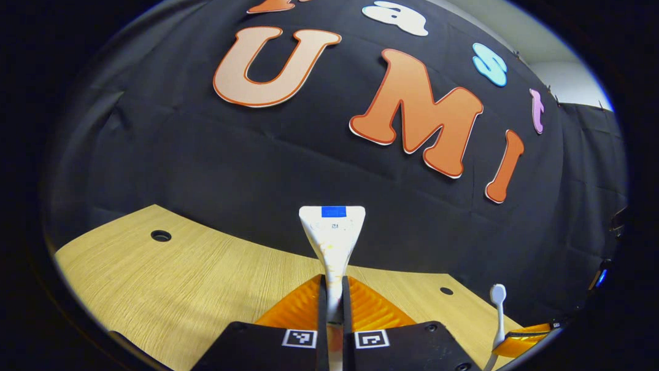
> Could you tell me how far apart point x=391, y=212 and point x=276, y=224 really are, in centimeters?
Point x=391, y=212 and point x=276, y=224 are 31.7 centimeters apart.
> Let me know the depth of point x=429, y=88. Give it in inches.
From where the picture was taken, point x=429, y=88 is about 17.8 inches away.
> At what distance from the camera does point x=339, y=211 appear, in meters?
The camera sees point x=339, y=211 at a depth of 0.148 meters.
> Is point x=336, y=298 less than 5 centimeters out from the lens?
No.
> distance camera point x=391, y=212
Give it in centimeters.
The range from the camera to point x=391, y=212 is 51.9 centimeters.
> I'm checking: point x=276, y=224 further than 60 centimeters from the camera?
No.
